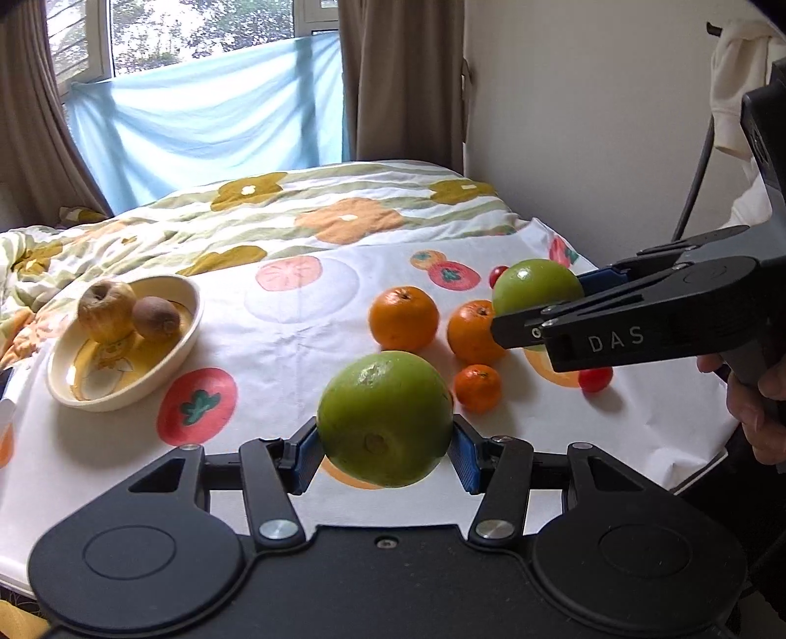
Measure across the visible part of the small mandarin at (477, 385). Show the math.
Real size ≈ 3.7 cm
Opposite edges: (477, 364), (477, 415)
Size in pixels = 415 - 364 = 51 px
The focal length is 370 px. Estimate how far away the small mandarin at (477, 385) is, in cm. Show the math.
Distance from the camera = focal length × real size / size in pixels = 370 × 3.7 / 51 = 26.8 cm
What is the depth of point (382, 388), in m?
0.116
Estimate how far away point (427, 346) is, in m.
0.326
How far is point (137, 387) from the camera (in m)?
0.247
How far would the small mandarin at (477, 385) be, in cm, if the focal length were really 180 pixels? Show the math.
Distance from the camera = focal length × real size / size in pixels = 180 × 3.7 / 51 = 13.1 cm
